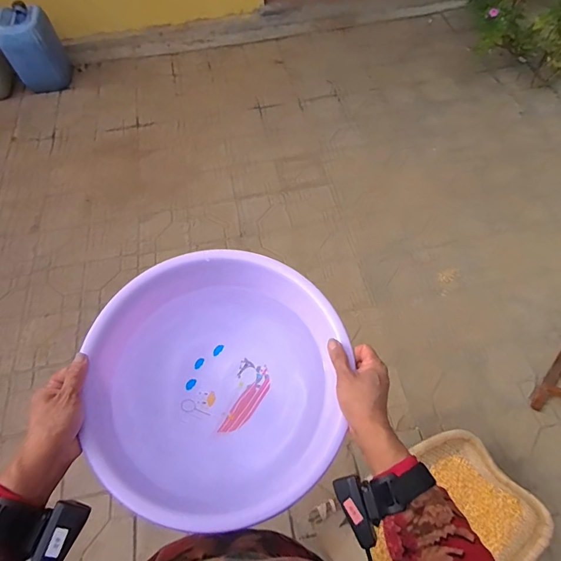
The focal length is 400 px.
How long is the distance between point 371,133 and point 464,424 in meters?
1.652

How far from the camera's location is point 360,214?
1.977 metres

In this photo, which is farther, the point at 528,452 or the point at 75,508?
the point at 528,452

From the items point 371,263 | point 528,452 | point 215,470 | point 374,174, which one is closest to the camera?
point 215,470

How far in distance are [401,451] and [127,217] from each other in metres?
1.905

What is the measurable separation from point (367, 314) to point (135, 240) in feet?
3.771

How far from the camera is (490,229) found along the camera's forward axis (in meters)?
1.850

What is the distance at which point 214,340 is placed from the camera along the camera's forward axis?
61.8 centimetres

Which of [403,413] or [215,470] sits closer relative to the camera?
[215,470]

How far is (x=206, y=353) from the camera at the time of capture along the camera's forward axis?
2.009 feet

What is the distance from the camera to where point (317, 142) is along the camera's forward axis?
7.504 ft

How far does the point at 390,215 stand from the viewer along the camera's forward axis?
6.425 feet

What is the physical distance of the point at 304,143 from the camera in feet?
7.481

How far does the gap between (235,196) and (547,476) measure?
1715mm

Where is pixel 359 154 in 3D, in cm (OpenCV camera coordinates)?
(44.1, -70.3, 222.5)

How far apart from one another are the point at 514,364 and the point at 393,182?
1.059 meters

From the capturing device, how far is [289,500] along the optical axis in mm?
441

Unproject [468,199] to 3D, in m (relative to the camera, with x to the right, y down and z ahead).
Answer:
(0.922, -0.397, 1.959)

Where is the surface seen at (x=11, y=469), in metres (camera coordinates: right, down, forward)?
(-0.269, 0.189, 0.399)

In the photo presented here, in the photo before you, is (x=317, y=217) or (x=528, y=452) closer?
(x=528, y=452)

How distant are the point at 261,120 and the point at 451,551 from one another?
2377 mm

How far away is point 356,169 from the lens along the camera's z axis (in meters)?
2.165

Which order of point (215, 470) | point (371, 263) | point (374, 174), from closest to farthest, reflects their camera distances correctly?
point (215, 470)
point (371, 263)
point (374, 174)
